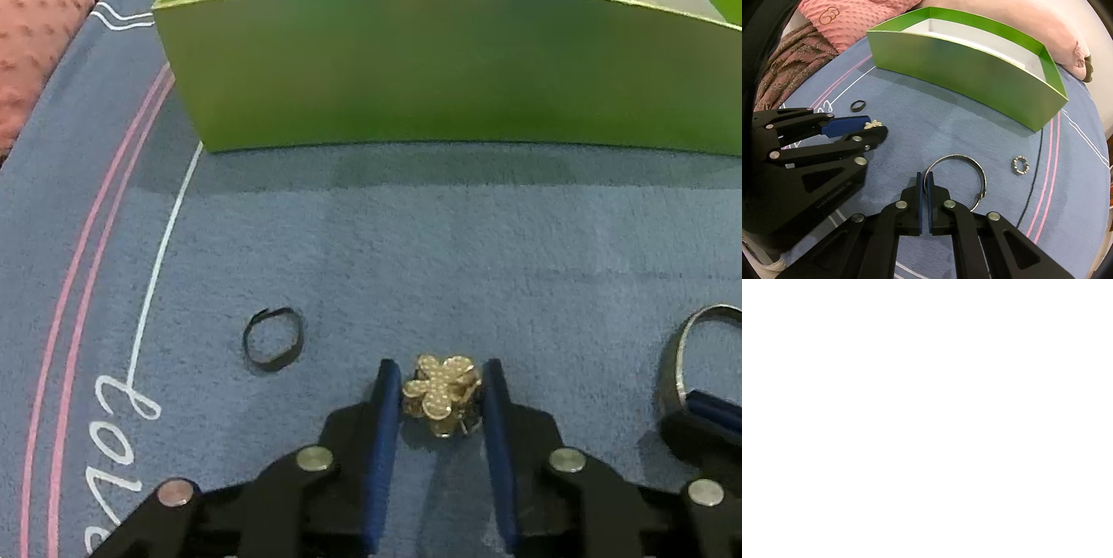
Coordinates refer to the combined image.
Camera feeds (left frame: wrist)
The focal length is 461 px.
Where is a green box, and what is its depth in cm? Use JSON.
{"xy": [481, 79], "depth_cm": 15.4}
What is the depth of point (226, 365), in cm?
13.0
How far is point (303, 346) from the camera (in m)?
0.136
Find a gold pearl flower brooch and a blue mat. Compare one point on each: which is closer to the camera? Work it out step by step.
Gold pearl flower brooch: at (441, 393), depth: about 11.6 cm
Blue mat: at (512, 245), depth: about 16.0 cm
Comparison: 11.6 < 16.0
Answer: gold pearl flower brooch
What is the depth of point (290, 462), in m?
0.076
